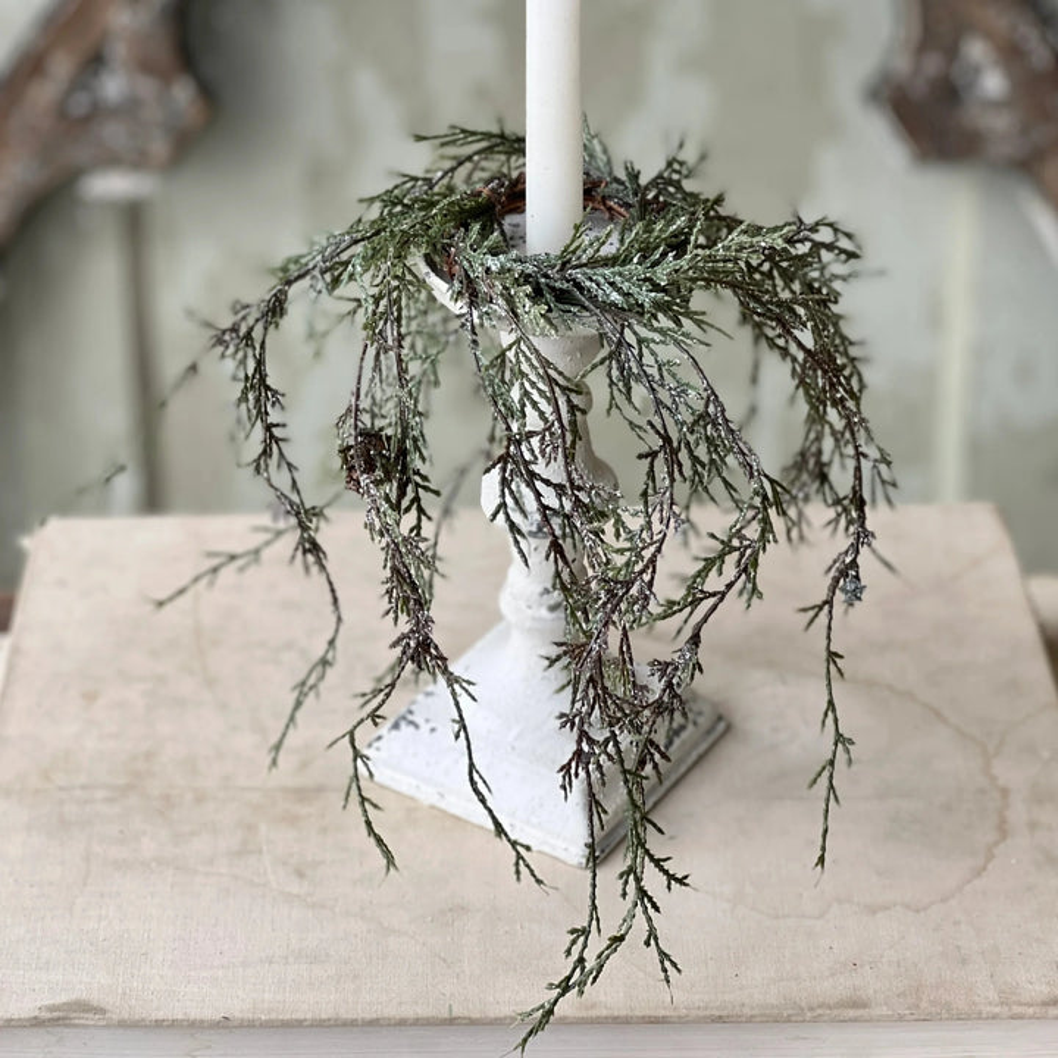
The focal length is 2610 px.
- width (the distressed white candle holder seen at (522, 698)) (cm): 12
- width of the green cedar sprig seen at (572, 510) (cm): 30
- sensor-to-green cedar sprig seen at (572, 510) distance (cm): 89
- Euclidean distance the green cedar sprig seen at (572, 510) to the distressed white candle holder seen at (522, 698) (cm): 16
